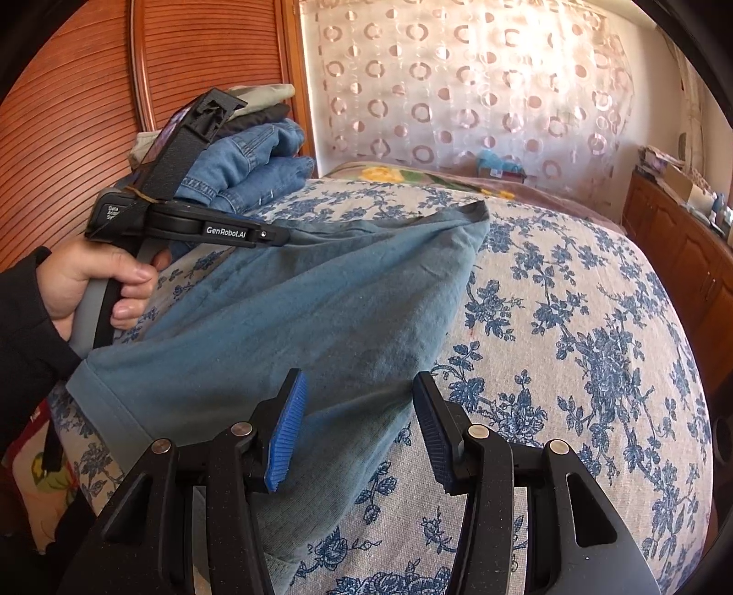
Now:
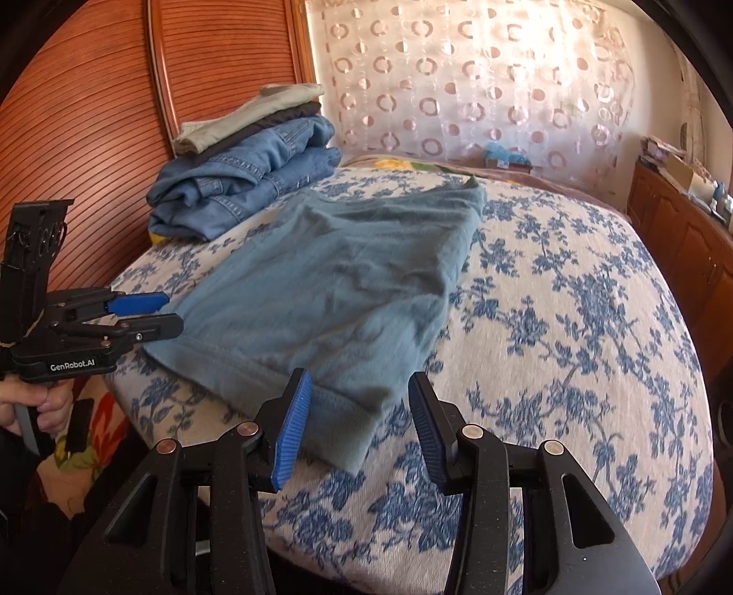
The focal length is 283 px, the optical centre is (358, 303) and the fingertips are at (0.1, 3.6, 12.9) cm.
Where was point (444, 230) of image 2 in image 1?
[431, 279]
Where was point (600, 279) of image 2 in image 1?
[613, 331]
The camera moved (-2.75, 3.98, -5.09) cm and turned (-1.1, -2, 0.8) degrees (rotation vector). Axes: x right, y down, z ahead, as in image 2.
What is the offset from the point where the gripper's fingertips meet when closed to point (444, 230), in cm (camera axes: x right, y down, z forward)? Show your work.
Match in image 1: (431, 279)
Lens distortion: too large to triangulate
Depth ≈ 22.4 cm
Right of the camera ≈ 7.1 cm
Down from the camera ≈ -6.1 cm
From the fingertips = (right, down, depth) - fingertips = (7.1, -6.1, 22.4) - (0.1, 3.6, 12.9) = (7.0, -9.7, 9.5) cm
Between the fingers? no
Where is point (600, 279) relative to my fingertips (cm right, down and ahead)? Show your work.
Match in image 1: (613, 331)
Lens distortion: too large to triangulate
Depth ≈ 18.9 cm
Right of the camera ≈ 22.4 cm
Down from the camera ≈ -2.2 cm
From the fingertips = (right, down, depth) - fingertips = (22.4, -2.2, 18.9) - (0.1, 3.6, 12.9) = (22.3, -5.8, 6.0) cm
Between the fingers? no
